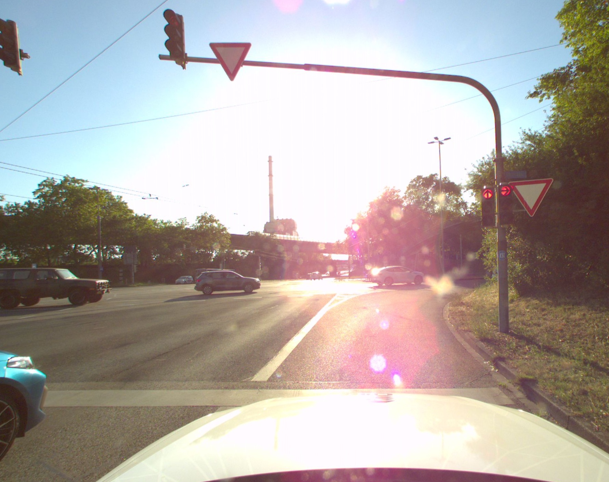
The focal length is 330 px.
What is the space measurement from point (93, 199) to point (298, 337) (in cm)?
6740

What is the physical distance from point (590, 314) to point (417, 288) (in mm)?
16959

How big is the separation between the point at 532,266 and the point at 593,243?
2900mm

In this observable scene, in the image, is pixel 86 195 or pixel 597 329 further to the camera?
pixel 86 195

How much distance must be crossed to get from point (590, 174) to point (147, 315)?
14.0 m

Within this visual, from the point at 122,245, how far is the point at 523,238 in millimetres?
69742

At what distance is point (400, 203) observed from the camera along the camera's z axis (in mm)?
77059

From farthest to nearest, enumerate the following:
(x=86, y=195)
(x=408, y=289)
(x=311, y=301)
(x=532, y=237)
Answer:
1. (x=86, y=195)
2. (x=408, y=289)
3. (x=311, y=301)
4. (x=532, y=237)

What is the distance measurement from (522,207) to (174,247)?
7775 centimetres

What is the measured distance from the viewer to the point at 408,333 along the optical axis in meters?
7.32

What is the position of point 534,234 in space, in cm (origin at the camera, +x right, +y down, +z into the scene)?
(649, -22, 837)

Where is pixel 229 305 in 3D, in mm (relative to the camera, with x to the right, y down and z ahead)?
(-3183, 2881, 15361)

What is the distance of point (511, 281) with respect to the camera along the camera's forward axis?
9675 millimetres

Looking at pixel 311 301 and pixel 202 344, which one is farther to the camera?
pixel 311 301

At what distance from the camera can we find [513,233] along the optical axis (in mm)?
9642

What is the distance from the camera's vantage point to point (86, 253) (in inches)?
2554

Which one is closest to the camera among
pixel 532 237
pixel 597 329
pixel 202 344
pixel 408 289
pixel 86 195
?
pixel 597 329

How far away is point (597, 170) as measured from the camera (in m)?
6.19

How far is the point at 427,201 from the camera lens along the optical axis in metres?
71.1

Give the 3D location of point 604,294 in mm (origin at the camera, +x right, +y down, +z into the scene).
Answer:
(6684, 1144, 6262)

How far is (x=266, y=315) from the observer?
11.5 metres

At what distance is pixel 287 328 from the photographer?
864cm

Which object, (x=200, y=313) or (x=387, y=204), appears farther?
(x=387, y=204)
